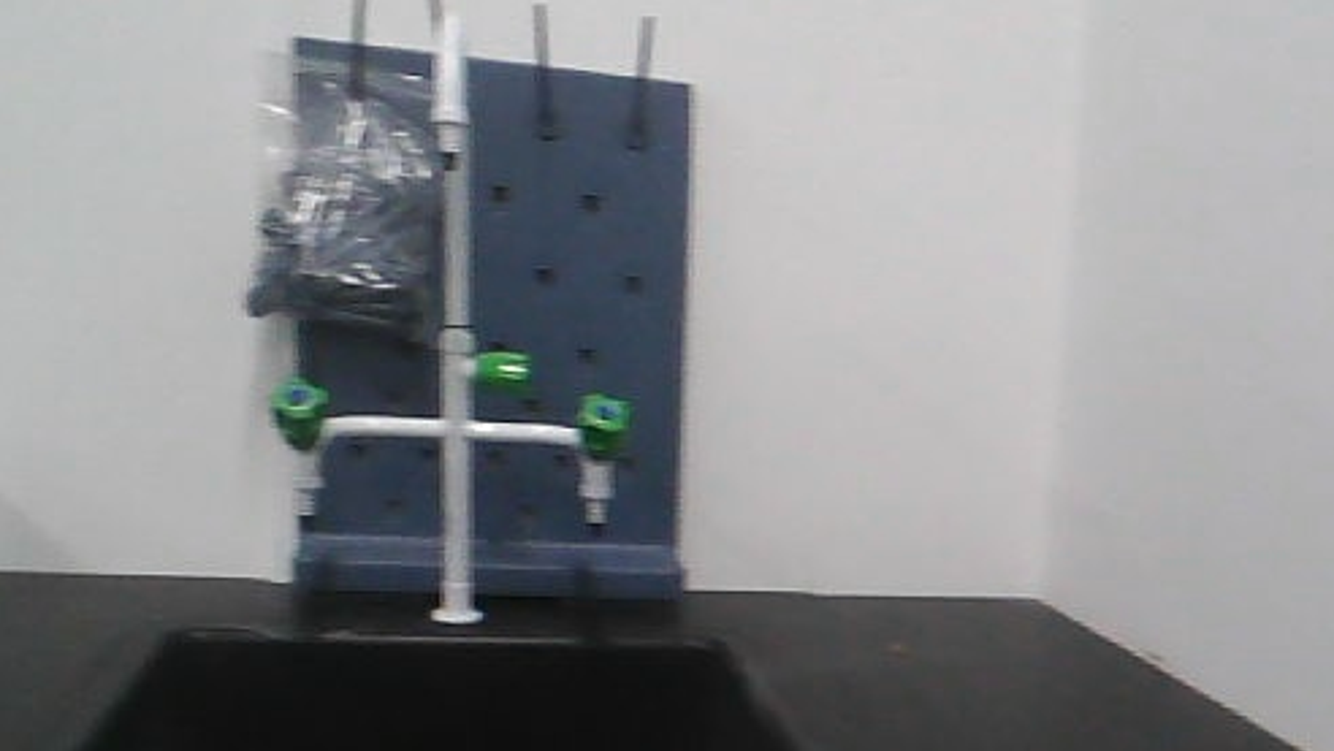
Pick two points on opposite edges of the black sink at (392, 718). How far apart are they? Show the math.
True size ≈ 50.7 cm
Opposite edges: (103, 721), (767, 715)
Size in the image = √((767 − 103)² + (721 − 715)²) = 664 px
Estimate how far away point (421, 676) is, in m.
1.218
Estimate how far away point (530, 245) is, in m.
1.373
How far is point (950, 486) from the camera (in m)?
1.557
